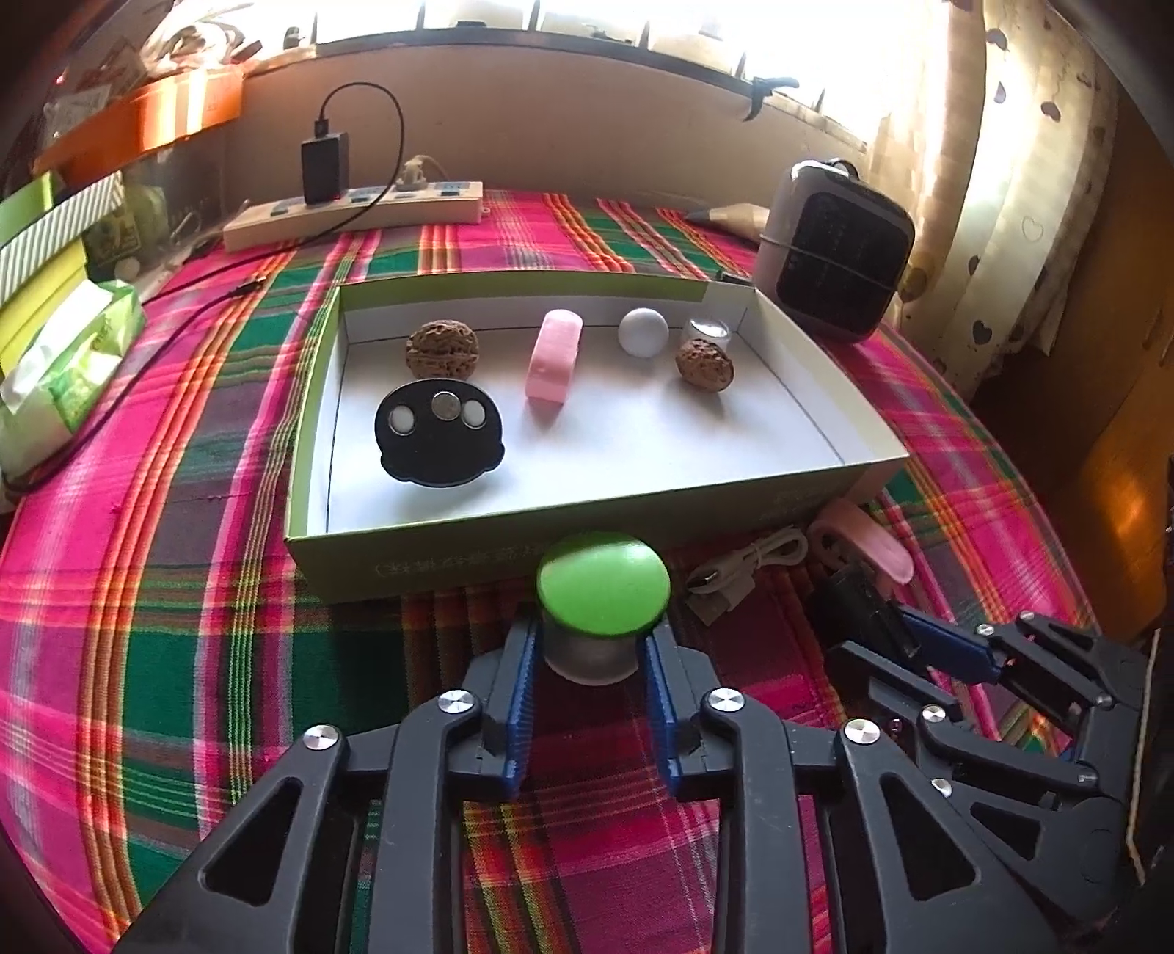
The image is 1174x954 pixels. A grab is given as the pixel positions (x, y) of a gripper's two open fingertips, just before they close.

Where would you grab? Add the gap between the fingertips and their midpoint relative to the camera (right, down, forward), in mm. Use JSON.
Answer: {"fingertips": [[511, 365], [595, 382]], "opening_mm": 40, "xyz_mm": [-15, -58, 201]}

